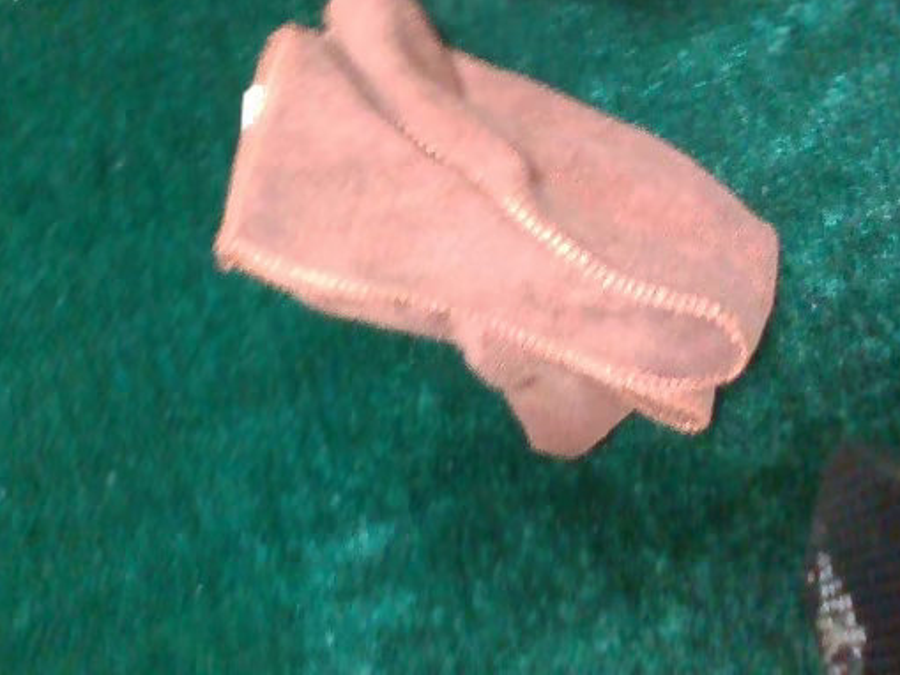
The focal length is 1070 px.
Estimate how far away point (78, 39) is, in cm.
33.8
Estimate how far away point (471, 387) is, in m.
0.334
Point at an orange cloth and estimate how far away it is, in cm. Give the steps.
Position in the image: (494, 253)
Opposite edges: (256, 81), (725, 385)
Apparent size = sqrt((725 - 256)**2 + (385 - 81)**2) = 559 px
True size ~ 16.4 cm
Distance = focal length * true size / apparent size = 1070 * 16.4 / 559 = 31.4 cm
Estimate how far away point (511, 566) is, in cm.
32.9
